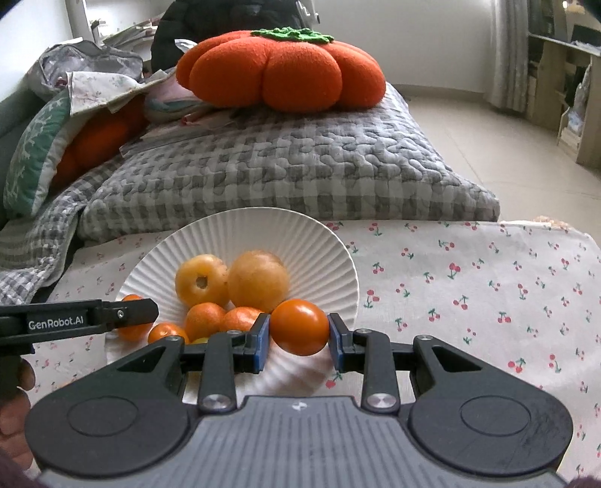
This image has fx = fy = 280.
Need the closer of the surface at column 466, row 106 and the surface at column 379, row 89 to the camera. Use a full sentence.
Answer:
Of the surface at column 466, row 106 and the surface at column 379, row 89, the shallower in depth is the surface at column 379, row 89.
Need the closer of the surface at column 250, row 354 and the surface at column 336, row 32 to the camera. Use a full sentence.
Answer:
Of the surface at column 250, row 354 and the surface at column 336, row 32, the shallower in depth is the surface at column 250, row 354.
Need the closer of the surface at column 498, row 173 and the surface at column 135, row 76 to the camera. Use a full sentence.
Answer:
Of the surface at column 498, row 173 and the surface at column 135, row 76, the shallower in depth is the surface at column 135, row 76.
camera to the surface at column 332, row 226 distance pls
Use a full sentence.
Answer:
From the viewpoint of this photo, the surface at column 332, row 226 is 29.8 centimetres away.
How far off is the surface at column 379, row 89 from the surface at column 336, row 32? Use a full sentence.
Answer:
The distance of the surface at column 336, row 32 from the surface at column 379, row 89 is about 185.9 centimetres.
